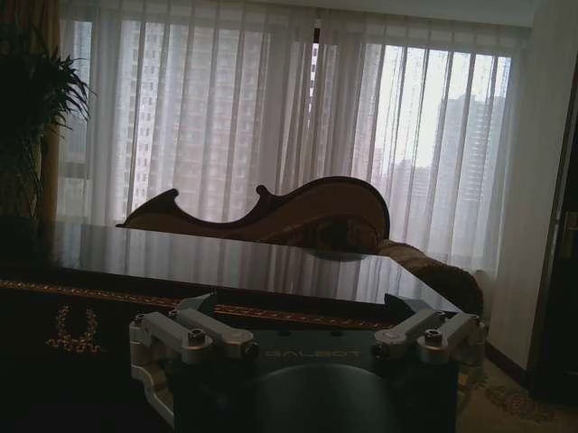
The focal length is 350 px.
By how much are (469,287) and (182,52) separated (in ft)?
8.31

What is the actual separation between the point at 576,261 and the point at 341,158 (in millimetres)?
1581

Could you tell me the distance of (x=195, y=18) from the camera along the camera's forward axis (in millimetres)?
2674

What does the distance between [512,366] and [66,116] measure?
351.9cm

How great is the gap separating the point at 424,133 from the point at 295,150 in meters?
1.01

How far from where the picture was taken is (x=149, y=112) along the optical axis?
272.4cm

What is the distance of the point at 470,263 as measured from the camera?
108.72 inches

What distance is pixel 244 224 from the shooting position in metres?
2.18

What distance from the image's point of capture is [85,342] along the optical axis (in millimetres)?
553

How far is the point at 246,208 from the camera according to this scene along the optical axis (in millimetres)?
2765

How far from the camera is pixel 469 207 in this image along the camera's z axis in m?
2.74

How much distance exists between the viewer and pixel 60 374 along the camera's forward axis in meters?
0.56

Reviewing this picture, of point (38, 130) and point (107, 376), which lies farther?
point (38, 130)

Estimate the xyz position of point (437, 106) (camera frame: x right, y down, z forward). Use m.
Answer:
(1.180, -0.862, 2.705)

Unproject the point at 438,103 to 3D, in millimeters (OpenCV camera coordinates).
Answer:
(1187, -889, 2703)

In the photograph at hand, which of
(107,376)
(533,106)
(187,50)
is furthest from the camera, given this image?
(187,50)

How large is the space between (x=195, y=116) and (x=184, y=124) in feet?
0.33

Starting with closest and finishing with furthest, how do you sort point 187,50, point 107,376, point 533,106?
point 107,376 → point 533,106 → point 187,50

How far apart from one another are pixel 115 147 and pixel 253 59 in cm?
127.4

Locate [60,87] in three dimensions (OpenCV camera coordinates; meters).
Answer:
(-1.363, -0.805, 2.138)

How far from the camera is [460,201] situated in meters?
2.74

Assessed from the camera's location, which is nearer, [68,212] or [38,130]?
[38,130]
